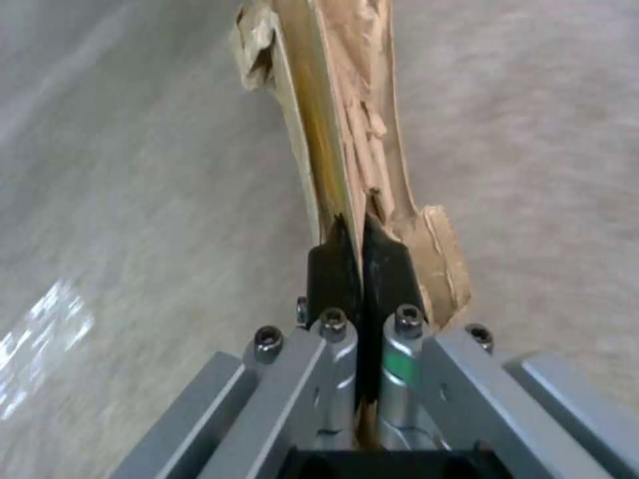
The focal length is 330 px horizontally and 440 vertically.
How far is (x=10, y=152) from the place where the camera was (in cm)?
27.7

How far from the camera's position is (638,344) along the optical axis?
0.192 meters

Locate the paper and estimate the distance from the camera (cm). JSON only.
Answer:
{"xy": [339, 134], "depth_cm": 12.4}

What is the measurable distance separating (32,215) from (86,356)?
106 millimetres

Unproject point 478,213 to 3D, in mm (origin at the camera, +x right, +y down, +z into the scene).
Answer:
(108, -13, 220)

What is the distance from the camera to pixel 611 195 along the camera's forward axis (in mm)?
214

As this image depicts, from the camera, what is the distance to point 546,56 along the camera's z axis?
0.243 metres

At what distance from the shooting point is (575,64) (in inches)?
9.41

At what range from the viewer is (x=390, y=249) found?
11.8cm

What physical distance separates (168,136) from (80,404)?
0.159 metres

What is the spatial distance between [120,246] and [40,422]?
3.97 inches

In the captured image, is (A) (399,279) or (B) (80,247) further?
(B) (80,247)

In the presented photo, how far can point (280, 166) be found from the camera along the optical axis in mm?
244

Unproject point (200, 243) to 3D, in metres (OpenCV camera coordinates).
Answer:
(-0.087, 0.002, 0.237)

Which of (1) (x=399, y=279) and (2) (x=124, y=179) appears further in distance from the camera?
(2) (x=124, y=179)

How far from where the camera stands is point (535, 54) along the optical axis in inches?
9.63

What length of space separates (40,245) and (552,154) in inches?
15.12
